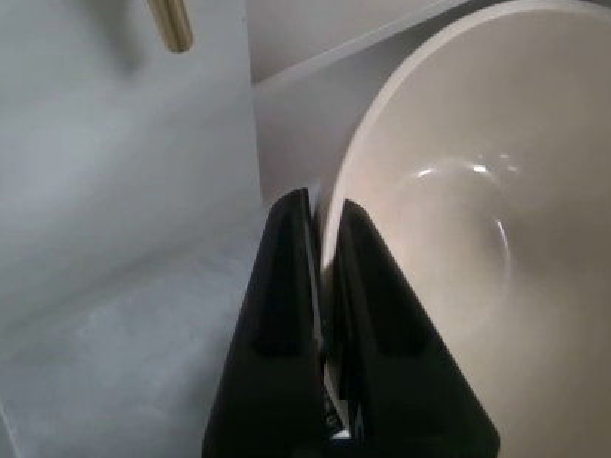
Input: So is the spot at pixel (564, 81) further from the camera than 10 cm, would you say?
Output: yep
Input: Estimate depth: the spot at pixel (63, 332). (Unit: centimeters) A rough figure will do. Number only.
Output: 65
Input: what depth is the spot at pixel (127, 118) at
(Unit: centimeters) A rough figure will do. Number only.
Output: 25
Input: Measure how far the spot at pixel (565, 37) and the spot at pixel (510, 271) are from each other. (Unit: centimeters) A rough figure will do. Number only.
Output: 8
